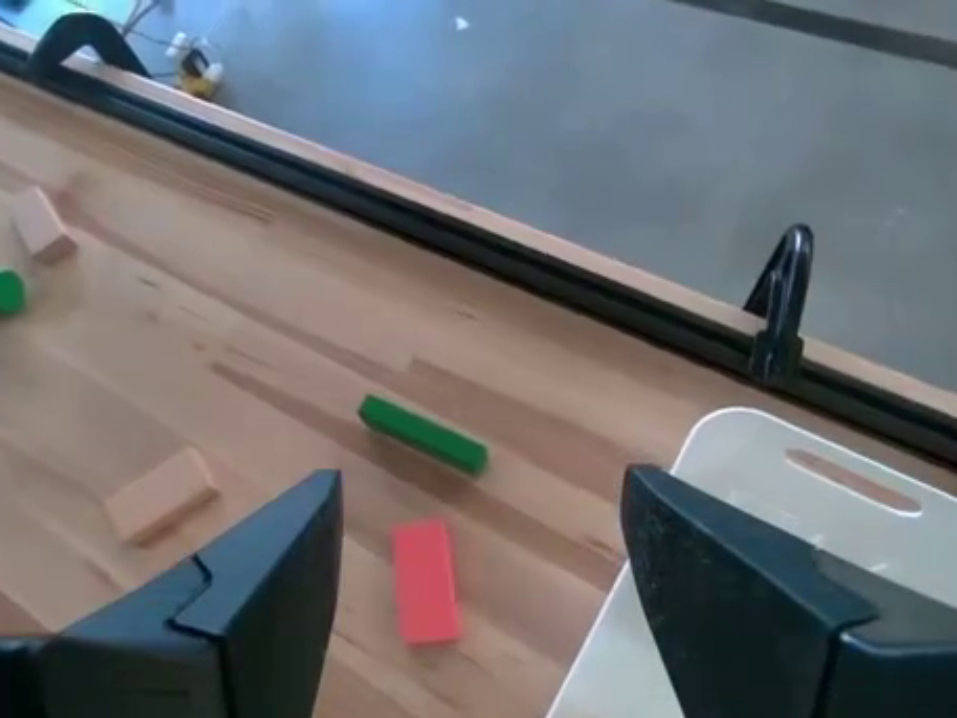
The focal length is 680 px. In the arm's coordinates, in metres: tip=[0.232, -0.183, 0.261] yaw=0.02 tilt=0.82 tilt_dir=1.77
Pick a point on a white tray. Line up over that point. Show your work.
White tray: pixel (853, 526)
Where the gripper would land: (549, 637)
Offset right in the image ≈ 0.149 m
Offset up in the image ≈ 0.046 m
Image right, in the arm's axes = (cos(yaw), sin(yaw)) = (cos(0.02), sin(0.02)) = (1.000, 0.020)
Image up, in the arm's axes = (-sin(yaw), cos(yaw)) = (-0.020, 1.000)
Move = offset right × image right + offset up × image up = 0.149 × (1.000, 0.020) + 0.046 × (-0.020, 1.000) = (0.148, 0.049) m
Target = tip + move = (0.232, -0.183) + (0.148, 0.049) = (0.380, -0.134) m
Length of the move = √(0.148² + 0.049²) = 0.156 m
Lined up before the move (within 0.02 m)? 0.156 ≥ 0.02, so no
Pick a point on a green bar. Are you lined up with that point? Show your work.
Green bar: pixel (424, 438)
Where the gripper would land: (549, 637)
Offset right in the image ≈ -0.061 m
Offset up in the image ≈ 0.103 m
Image right, in the arm's axes = (cos(yaw), sin(yaw)) = (cos(0.02), sin(0.02)) = (1.000, 0.020)
Image up, in the arm's axes = (-sin(yaw), cos(yaw)) = (-0.020, 1.000)
Move = offset right × image right + offset up × image up = -0.061 × (1.000, 0.020) + 0.103 × (-0.020, 1.000) = (-0.063, 0.102) m
Target = tip + move = (0.232, -0.183) + (-0.063, 0.102) = (0.169, -0.081) m
Length of the move = √((-0.063)² + 0.102²) = 0.120 m
Lined up (within 0.02 m)? 0.120 ≥ 0.02, so no
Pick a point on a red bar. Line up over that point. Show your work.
Red bar: pixel (424, 580)
Where the gripper would land: (549, 637)
Offset right in the image ≈ -0.063 m
Offset up in the image ≈ 0.028 m
Image right, in the arm's axes = (cos(yaw), sin(yaw)) = (cos(0.02), sin(0.02)) = (1.000, 0.020)
Image up, in the arm's axes = (-sin(yaw), cos(yaw)) = (-0.020, 1.000)
Move = offset right × image right + offset up × image up = -0.063 × (1.000, 0.020) + 0.028 × (-0.020, 1.000) = (-0.064, 0.027) m
Target = tip + move = (0.232, -0.183) + (-0.064, 0.027) = (0.168, -0.156) m
Length of the move = √((-0.064)² + 0.027²) = 0.069 m
Lined up before the move (within 0.02 m)? 0.069 ≥ 0.02, so no
